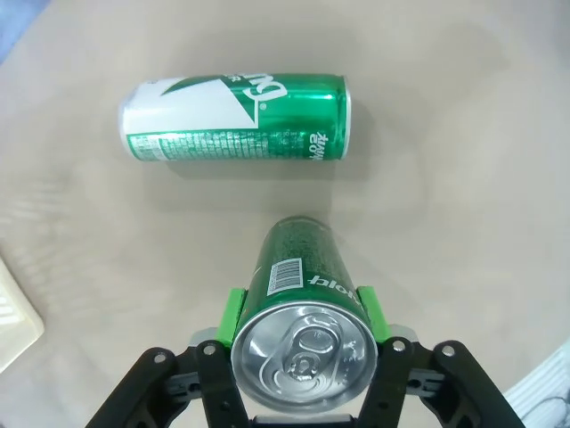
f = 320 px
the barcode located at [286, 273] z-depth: 123 mm
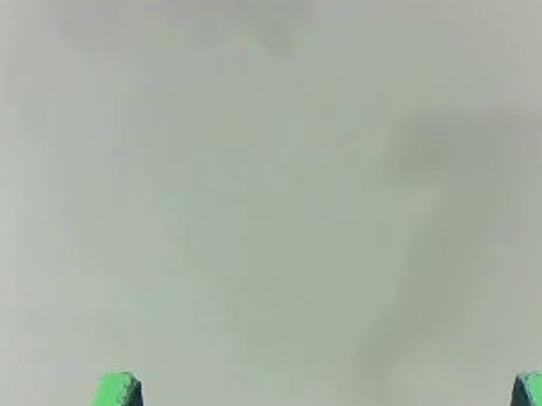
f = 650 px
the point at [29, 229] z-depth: 348 mm
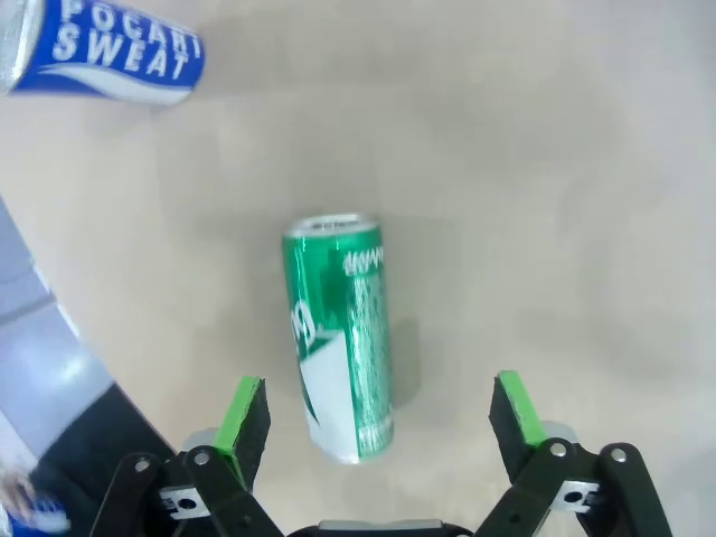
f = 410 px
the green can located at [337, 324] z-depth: 194 mm
